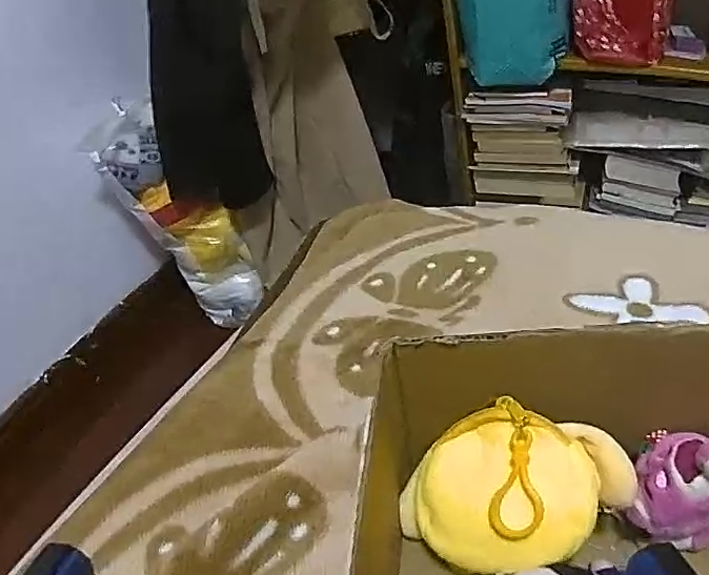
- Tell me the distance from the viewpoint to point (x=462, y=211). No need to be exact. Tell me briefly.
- Around 0.66 m.
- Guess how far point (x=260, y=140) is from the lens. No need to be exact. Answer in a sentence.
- That's 1.12 m.
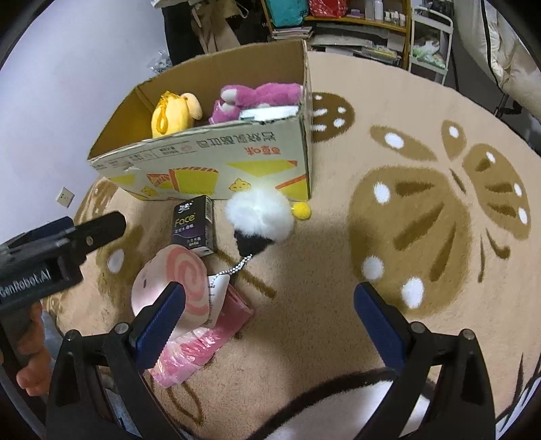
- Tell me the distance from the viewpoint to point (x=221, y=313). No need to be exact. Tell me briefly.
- Around 0.16 m.
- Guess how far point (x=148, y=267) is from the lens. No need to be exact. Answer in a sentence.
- That's 0.15 m.
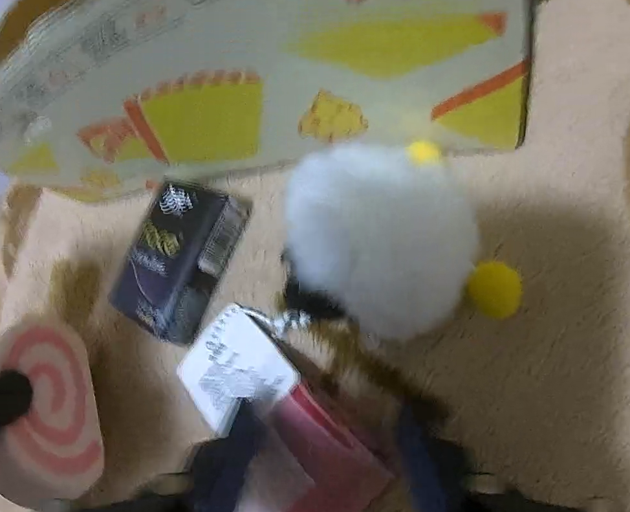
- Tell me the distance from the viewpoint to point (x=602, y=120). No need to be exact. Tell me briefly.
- Around 0.11 m.
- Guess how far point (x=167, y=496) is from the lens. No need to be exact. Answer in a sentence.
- That's 0.07 m.
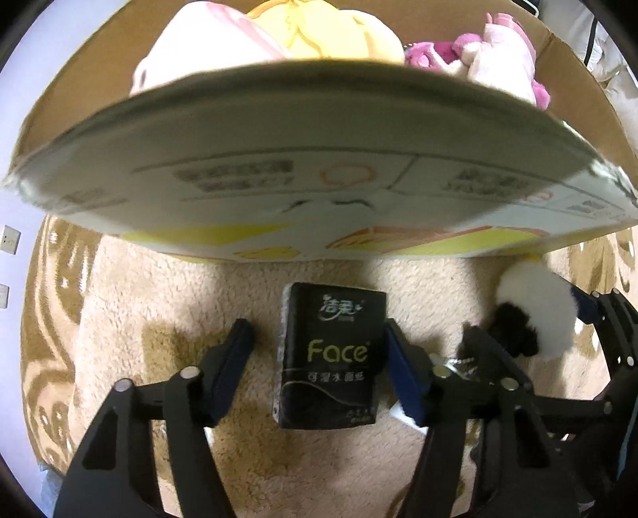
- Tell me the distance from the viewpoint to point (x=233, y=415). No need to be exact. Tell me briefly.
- Around 0.10 m.
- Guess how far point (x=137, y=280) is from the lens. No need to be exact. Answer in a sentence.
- That's 0.12 m.
